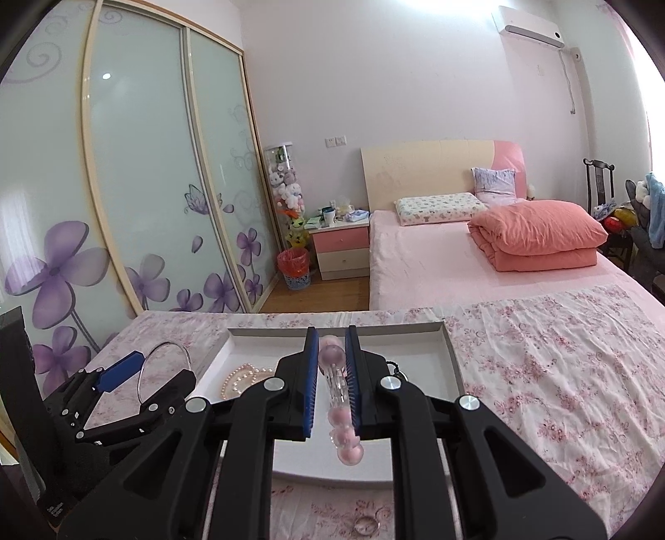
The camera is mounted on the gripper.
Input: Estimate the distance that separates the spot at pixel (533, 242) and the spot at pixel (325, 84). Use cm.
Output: Around 194.1 centimetres, point to point.
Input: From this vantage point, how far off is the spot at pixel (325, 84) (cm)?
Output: Roughly 175.5 centimetres from the viewpoint.
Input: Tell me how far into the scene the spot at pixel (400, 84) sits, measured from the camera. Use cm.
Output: Around 166.7 centimetres.
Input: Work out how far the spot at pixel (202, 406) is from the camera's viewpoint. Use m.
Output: That's 0.063 metres.
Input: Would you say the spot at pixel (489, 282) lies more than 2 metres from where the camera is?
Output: no
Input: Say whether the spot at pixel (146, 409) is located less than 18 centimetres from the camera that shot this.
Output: yes
